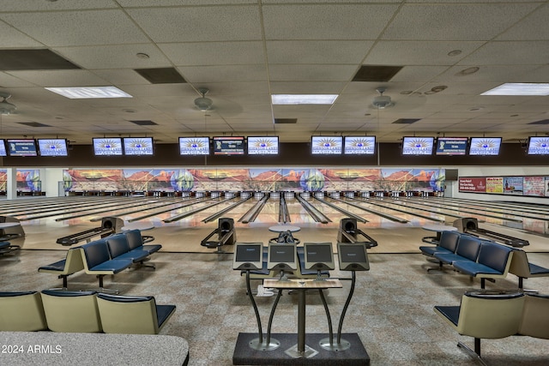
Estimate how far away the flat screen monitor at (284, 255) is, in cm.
207.4
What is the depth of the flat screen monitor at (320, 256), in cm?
211.7
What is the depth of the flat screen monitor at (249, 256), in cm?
210.3
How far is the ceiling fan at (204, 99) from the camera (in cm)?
402.7
